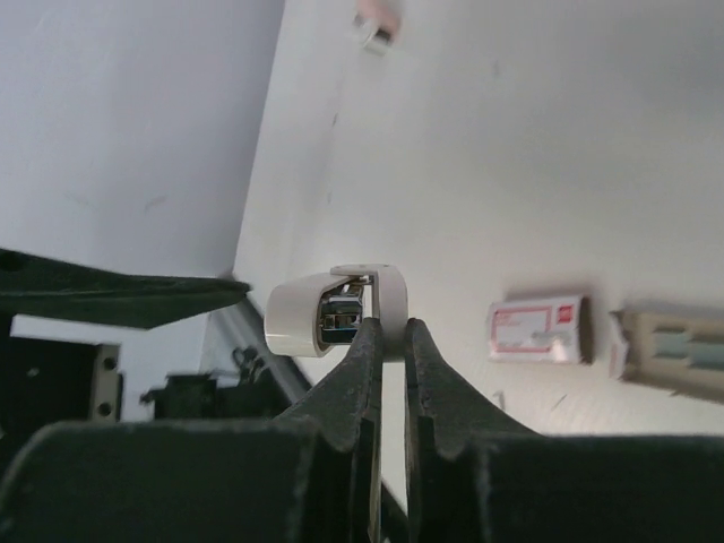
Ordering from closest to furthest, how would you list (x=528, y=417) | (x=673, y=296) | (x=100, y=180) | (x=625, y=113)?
(x=673, y=296) < (x=625, y=113) < (x=528, y=417) < (x=100, y=180)

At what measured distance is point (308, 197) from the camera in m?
0.586

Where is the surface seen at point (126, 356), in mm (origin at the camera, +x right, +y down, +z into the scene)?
(-392, 142, 842)

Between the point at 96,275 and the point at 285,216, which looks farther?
the point at 285,216

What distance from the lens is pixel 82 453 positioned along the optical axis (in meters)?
0.034

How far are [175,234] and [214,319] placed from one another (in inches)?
6.31

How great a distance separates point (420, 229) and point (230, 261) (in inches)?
21.02

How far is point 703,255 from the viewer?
0.219 m

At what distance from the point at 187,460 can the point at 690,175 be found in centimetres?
26.6

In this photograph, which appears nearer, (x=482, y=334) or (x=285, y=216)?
(x=482, y=334)

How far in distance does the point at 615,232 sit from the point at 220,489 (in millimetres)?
273

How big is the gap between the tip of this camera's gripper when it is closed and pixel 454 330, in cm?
22.3

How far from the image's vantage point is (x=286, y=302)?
0.496 ft

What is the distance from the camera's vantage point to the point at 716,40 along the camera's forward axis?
21.9 centimetres

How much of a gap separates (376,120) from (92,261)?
51.9 cm

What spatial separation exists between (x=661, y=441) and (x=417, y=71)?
0.429 metres

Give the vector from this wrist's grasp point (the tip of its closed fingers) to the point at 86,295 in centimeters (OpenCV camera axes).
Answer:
(-10.9, -0.9, 3.4)

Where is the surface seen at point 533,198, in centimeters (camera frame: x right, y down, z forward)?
(11.1, -4.7, 30.7)

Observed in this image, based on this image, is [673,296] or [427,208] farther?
[427,208]

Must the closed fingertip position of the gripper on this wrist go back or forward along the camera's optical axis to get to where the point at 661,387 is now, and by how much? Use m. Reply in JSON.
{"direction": "forward", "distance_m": 0.081}

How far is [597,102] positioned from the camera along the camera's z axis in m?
0.271

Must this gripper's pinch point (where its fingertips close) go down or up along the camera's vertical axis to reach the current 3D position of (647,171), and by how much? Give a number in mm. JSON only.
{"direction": "up", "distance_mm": 70}

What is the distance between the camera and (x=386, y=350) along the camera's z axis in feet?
0.372

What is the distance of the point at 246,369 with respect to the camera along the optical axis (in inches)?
27.54

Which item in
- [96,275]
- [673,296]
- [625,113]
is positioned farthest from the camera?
[625,113]

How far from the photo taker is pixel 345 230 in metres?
0.509

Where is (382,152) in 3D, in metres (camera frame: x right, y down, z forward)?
(0.020, -0.112, 0.457)
